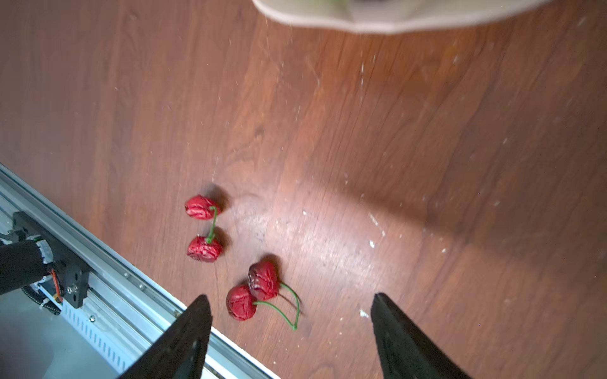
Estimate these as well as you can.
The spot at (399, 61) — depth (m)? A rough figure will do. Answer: 0.14 m
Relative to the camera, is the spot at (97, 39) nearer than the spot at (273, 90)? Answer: nope
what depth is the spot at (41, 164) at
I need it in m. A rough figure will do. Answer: 0.34 m
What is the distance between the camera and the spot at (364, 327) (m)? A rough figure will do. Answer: 0.17 m
